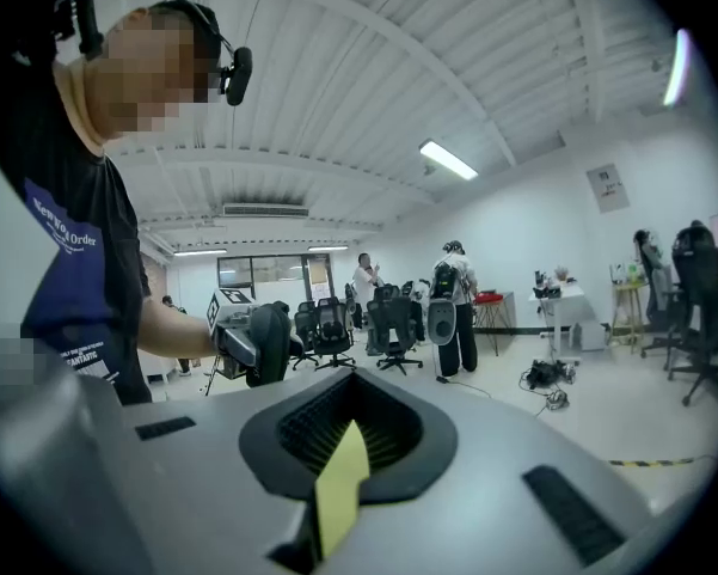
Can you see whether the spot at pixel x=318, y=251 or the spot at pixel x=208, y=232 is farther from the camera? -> the spot at pixel x=318, y=251
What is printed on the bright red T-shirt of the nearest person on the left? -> The T-shirt isn't red; it is black with a purple-blue panel, and the print includes the words "New" and "Order".
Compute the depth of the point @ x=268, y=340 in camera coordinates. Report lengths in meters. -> 0.24 m
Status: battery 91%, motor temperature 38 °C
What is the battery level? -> 91%
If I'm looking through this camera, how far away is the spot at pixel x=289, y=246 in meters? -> 4.72 m
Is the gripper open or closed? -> It isn't clear from this view whether the gripper is open or closed.
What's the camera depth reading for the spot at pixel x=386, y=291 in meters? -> 2.09 m
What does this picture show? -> A fisheye view of a white room with black office chairs and several people, with a person in a dark printed T-shirt and headgear close by on the left and a grey device with a black-rimmed opening and a pointed yellow piece in front.
